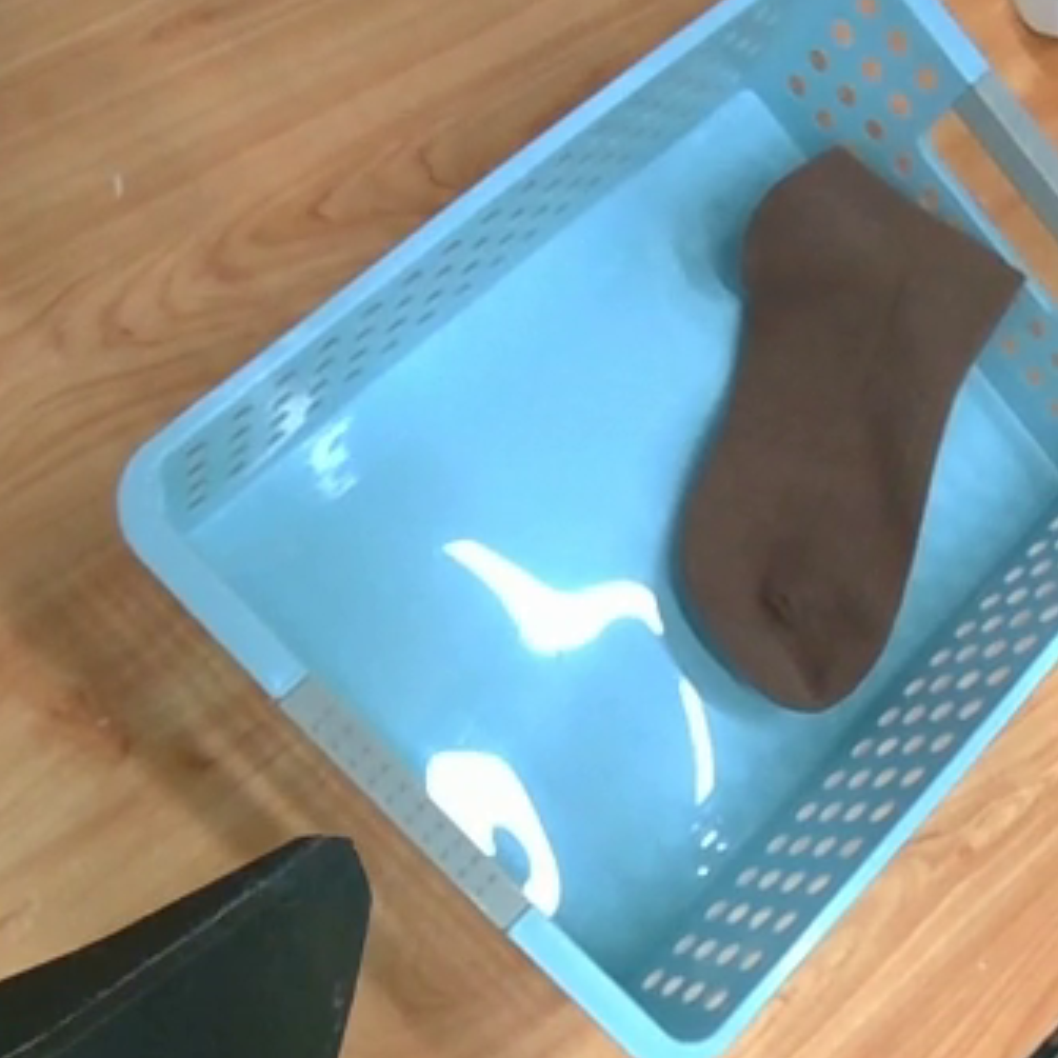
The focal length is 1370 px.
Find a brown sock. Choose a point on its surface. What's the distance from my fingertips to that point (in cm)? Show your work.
Where the fingertips would meet: pixel (728, 879), depth ~ 14.9 cm
Brown sock: pixel (832, 412), depth ~ 46.4 cm
Ahead = object depth - fingertip depth = 46.4 - 14.9 = 31.5 cm
Right of the fingertips ~ 3.4 cm
Down from the fingertips ~ -11.9 cm
Total distance = sqrt(ahead**2 + right**2 + down**2) = sqrt(31.5**2 + 3.4**2 + (-11.9)**2) = 33.8 cm
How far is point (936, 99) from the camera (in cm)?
44.0
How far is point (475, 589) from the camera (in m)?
0.432
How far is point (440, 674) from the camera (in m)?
0.425
